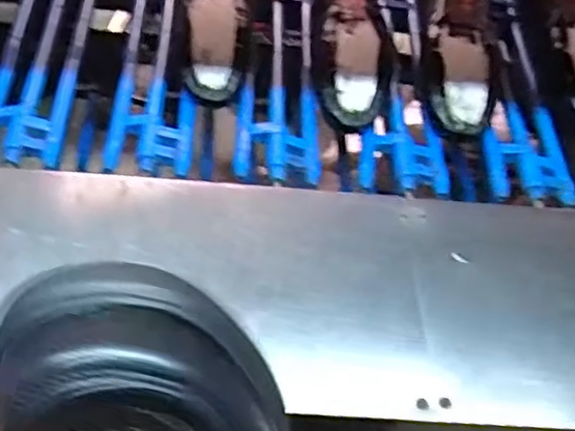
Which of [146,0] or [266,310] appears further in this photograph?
[146,0]

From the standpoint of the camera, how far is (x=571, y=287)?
65.6 centimetres

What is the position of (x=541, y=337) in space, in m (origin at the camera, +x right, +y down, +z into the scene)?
(0.230, 0.112, 0.629)

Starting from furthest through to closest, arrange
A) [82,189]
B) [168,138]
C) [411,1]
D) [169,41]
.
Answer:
[411,1], [169,41], [168,138], [82,189]

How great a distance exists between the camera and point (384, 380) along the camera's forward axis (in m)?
0.564

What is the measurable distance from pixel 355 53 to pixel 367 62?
0.057ft

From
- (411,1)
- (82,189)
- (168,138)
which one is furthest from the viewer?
(411,1)

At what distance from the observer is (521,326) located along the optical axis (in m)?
0.627

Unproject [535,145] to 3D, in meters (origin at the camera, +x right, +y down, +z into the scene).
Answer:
(0.299, -0.084, 0.853)

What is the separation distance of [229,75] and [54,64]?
8.68 inches

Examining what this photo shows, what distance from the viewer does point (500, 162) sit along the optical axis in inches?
31.23

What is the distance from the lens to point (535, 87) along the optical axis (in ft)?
2.971

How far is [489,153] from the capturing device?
0.810 m

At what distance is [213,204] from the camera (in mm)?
646

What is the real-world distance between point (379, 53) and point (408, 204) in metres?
0.208

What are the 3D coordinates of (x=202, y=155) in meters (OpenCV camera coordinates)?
(-0.132, -0.091, 1.018)

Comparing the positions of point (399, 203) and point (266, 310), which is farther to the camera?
point (399, 203)

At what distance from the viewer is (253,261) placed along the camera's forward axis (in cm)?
61.1

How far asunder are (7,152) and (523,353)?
0.550 m

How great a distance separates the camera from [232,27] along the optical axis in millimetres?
784

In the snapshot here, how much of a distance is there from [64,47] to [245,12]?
9.08 inches

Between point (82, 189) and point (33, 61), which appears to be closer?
point (82, 189)

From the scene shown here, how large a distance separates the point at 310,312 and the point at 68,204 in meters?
0.250
